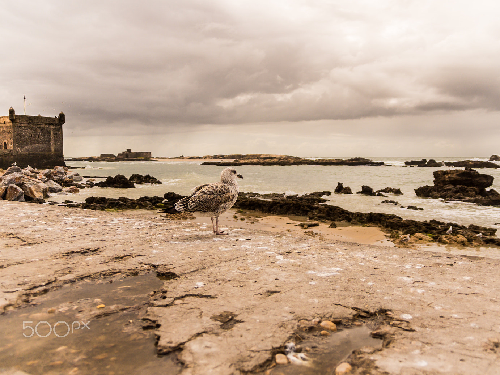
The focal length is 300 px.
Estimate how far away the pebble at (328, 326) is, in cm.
233.2
